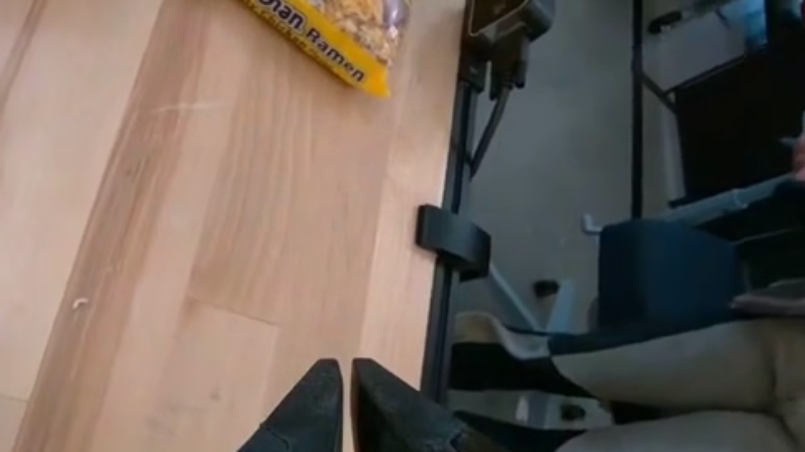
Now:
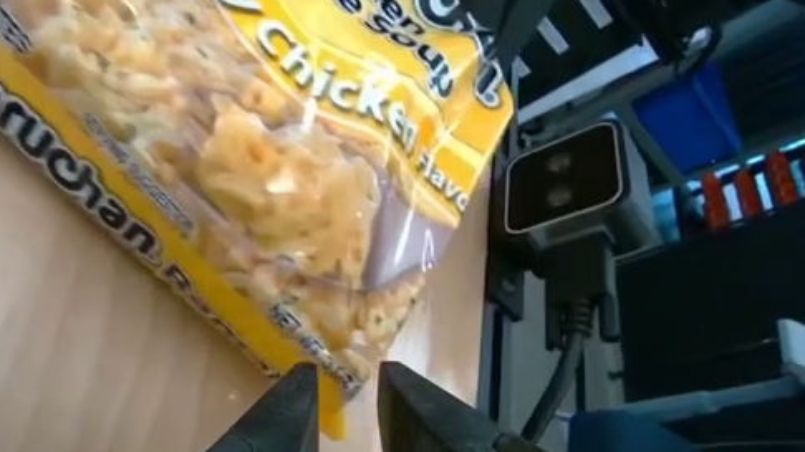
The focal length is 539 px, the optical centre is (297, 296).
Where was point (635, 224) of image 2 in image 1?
[540, 18]
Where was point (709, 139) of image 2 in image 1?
out of view
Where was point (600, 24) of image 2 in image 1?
out of view
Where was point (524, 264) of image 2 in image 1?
[484, 55]
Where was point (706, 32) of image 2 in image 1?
out of view
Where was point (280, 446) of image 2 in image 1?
on the gripper
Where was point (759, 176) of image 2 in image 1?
out of view
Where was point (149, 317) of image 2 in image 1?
[285, 83]
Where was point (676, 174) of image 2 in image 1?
out of view
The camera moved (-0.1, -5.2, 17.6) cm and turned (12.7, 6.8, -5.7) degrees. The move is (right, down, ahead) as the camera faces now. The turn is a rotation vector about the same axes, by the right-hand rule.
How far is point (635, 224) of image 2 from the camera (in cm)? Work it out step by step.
Same point in image 1: (540, 18)
Lens distortion: small
Corrected for the turn = (540, 18) rotated by (-12.7, -6.8, 5.7) degrees = (469, 183)
Parallax in x = 469 - 635 = -166 px
Pixels from centre = 469 - 297 = 172 px
Depth = (focal length × move right - pixels from centre × move ahead) / parallax = (539 × (-0.1) - 172 × 17.6) / (-166) = (-53.9 - 3027.2) / (-166) = -3081.1 / (-166) = 18.6 cm
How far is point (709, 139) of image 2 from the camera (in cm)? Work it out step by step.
Same point in image 1: out of view, so can't triangulate
Estimated depth ≈ 191.8 cm
